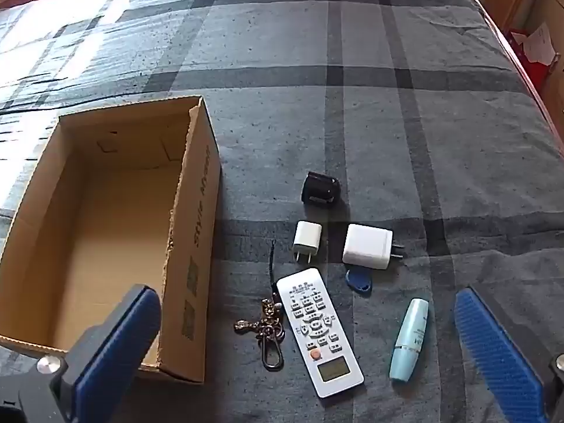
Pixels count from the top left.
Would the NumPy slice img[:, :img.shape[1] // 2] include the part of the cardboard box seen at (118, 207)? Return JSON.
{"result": "yes"}
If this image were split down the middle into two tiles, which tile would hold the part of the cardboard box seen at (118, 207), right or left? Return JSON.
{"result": "left"}
